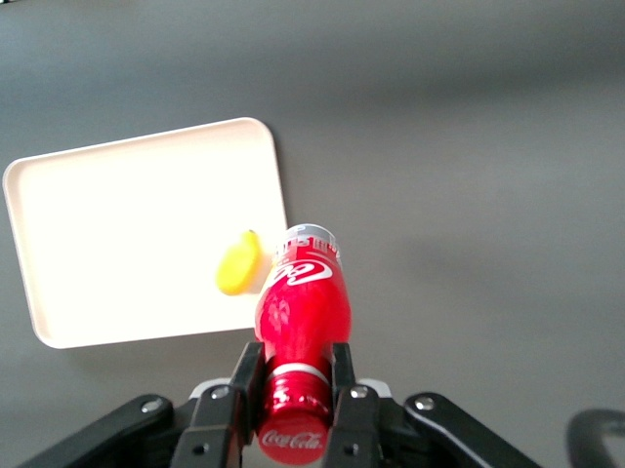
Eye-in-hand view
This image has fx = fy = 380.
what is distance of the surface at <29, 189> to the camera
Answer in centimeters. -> Approximately 50.3 centimeters.
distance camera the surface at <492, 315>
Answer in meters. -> It's about 0.458 meters away.
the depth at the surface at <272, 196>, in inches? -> It's about 18.6 inches away.
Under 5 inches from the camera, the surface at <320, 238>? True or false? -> false
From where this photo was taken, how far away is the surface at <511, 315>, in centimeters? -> 45.6 centimeters from the camera.
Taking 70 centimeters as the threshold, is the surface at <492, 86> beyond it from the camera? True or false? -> false
